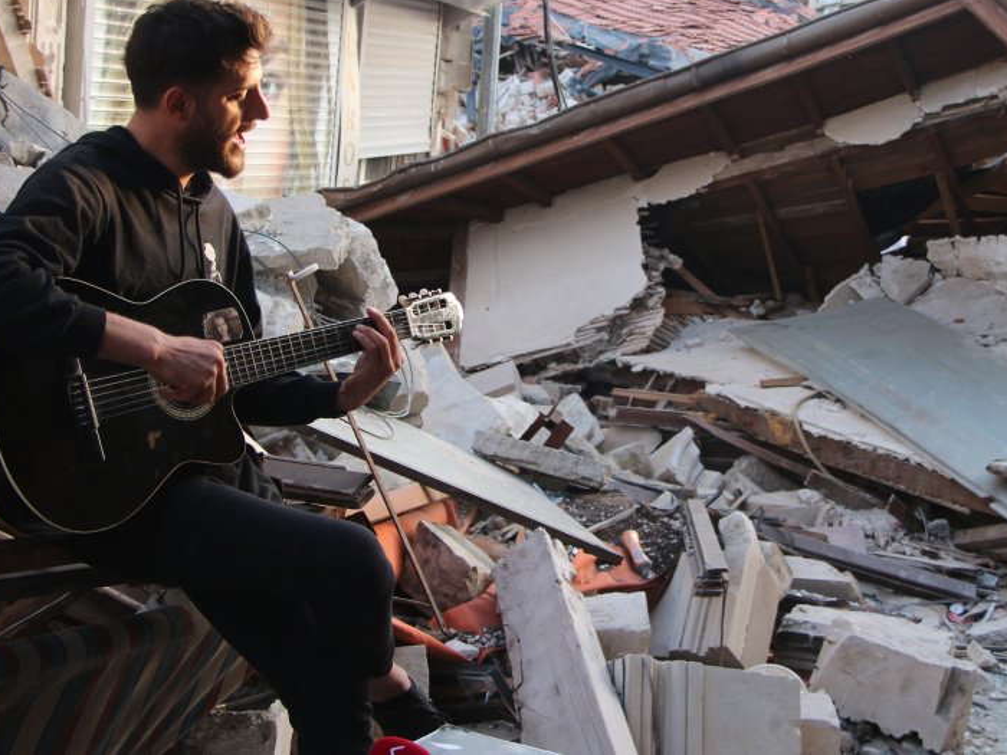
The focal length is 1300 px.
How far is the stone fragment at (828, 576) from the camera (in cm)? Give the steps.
Endpoints: (785, 557), (861, 600)
Actual span ~ 39.1 cm
Span in the image = sqrt((861 - 785)**2 + (600 - 557)**2) = 87 px
Distance = focal length * actual span / span in the image = 1300 * 39.1 / 87 = 584.3 cm
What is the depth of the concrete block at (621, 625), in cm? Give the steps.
Endpoints: (612, 592), (623, 656)
Actual span ~ 22.0 cm
Span in the image = sqrt((623 - 612)**2 + (656 - 592)**2) = 65 px
Distance = focal length * actual span / span in the image = 1300 * 22.0 / 65 = 440.0 cm
